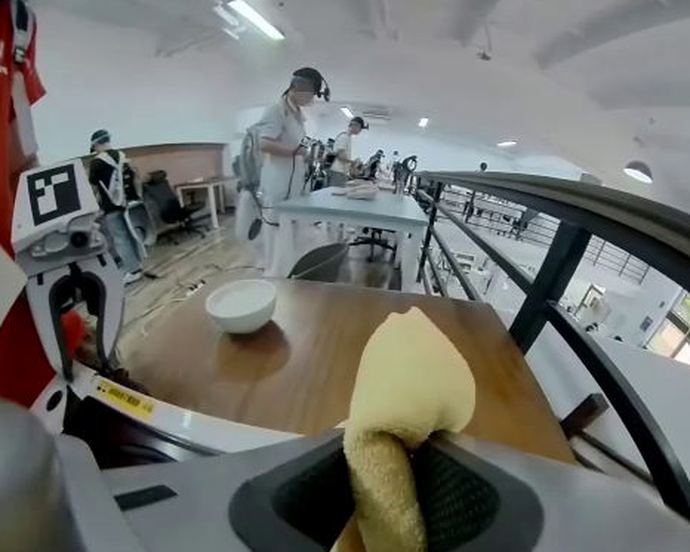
Operator: Let me check the distance from the spot at 439,280 to the spot at 566,278. (Unit: inches)
Robot: about 34.7 in
Operator: How far apart, point to point, are the spot at 222,391 and the spot at 533,318? (Unit: inches)
Robot: about 21.5 in
Operator: What distance is the spot at 325,215 from the camera at? (Unit: inches)
Robot: about 44.2 in
Operator: Please report the distance between the lens and the spot at 222,391. (Unit: inches)
Robot: about 9.0 in
Operator: Let me know the depth of the spot at 439,280. (Unit: inches)
Robot: about 46.0 in
Operator: Measure how far the spot at 325,215 and the spot at 523,466 are from each other. (Unit: inches)
Robot: about 45.4 in
